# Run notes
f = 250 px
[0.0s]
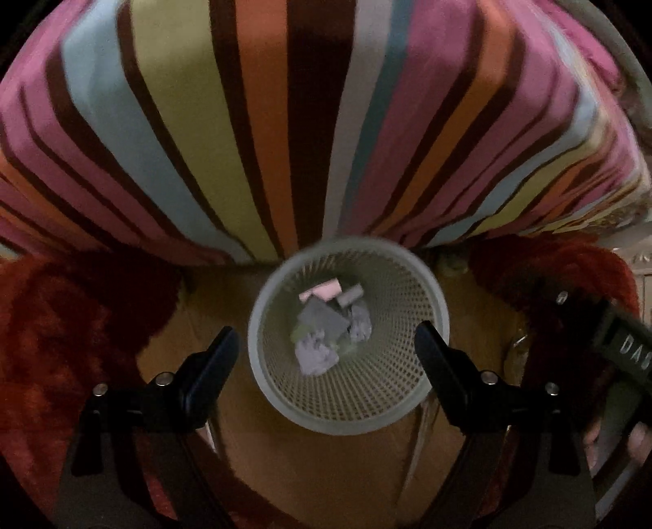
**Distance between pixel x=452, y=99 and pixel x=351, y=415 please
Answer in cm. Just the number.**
34.5

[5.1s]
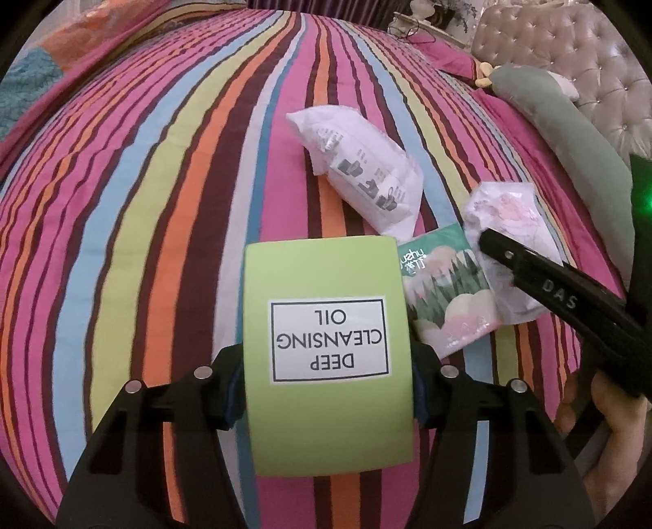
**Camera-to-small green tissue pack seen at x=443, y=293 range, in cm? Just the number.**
13.1

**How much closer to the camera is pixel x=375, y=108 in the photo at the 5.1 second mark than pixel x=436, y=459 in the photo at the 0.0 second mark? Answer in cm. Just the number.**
22.7

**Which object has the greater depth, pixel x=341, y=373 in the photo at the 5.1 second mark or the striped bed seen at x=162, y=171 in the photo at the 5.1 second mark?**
striped bed seen at x=162, y=171 in the photo at the 5.1 second mark

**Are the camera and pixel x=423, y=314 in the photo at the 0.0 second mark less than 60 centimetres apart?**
yes

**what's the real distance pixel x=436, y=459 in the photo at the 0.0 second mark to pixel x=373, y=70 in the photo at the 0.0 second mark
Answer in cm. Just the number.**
79.6

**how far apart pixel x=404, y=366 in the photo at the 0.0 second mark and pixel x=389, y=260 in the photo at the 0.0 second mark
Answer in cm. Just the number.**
16.6

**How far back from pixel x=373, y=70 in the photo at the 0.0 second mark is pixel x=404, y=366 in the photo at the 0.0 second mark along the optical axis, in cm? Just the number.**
27.0

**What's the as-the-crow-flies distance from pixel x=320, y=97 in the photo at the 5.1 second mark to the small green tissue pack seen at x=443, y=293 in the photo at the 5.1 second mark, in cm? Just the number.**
24.9

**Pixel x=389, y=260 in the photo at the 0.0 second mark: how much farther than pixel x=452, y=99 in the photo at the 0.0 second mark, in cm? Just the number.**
22.6

